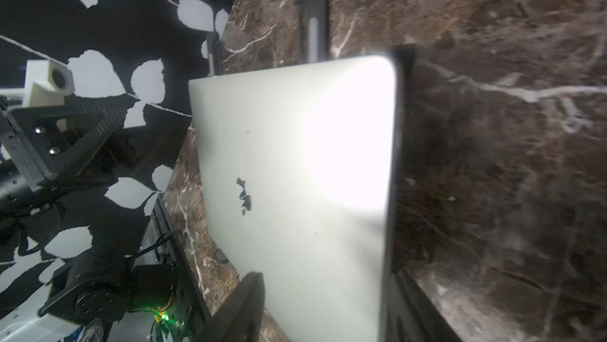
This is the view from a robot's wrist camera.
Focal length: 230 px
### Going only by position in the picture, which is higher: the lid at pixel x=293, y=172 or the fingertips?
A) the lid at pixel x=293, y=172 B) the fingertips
A)

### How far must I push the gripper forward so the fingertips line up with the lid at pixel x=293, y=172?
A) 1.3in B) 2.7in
B)

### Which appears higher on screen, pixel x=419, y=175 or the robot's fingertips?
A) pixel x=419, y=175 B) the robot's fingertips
A)

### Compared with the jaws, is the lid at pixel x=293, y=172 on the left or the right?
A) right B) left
B)

